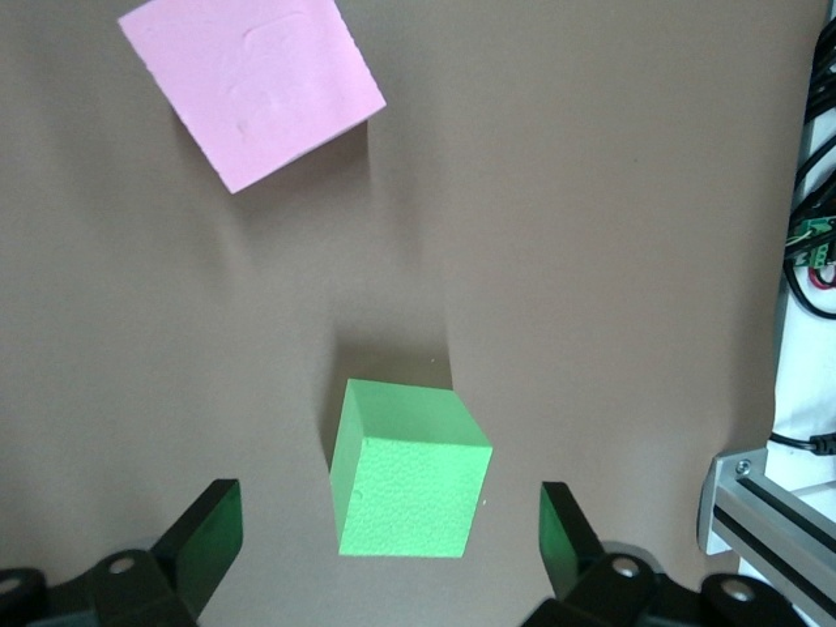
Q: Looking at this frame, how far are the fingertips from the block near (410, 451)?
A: 0.053 m.
